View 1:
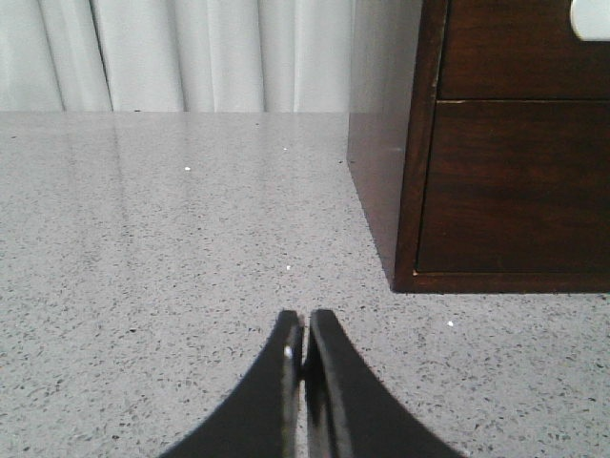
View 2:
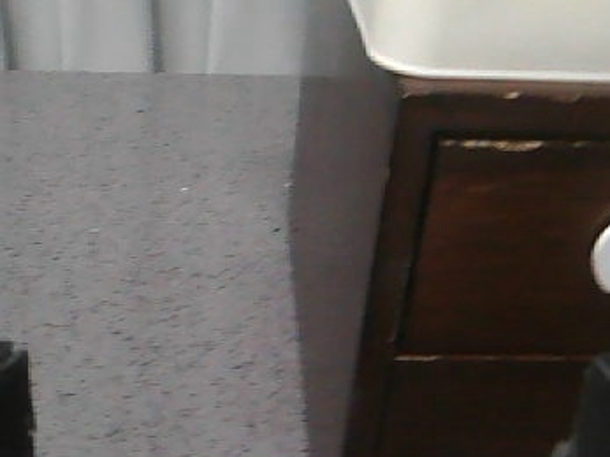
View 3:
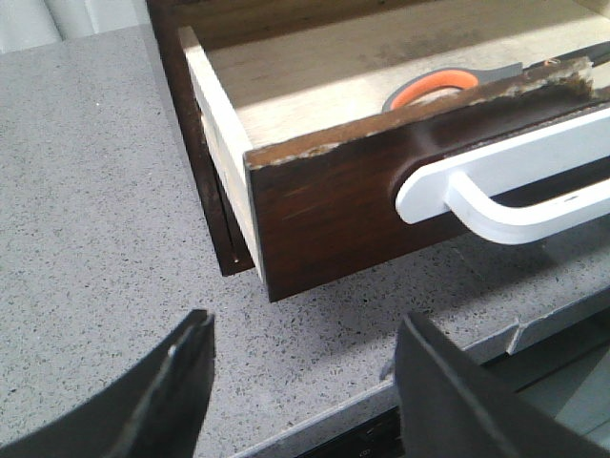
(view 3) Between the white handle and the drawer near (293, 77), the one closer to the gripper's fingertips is the white handle.
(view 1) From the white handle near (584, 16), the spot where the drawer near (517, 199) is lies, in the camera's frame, 13 mm left, 84 mm down and 38 mm forward.
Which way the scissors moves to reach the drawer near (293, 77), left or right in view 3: left.
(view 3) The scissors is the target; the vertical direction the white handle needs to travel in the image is up.
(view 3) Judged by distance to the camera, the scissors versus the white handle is farther.
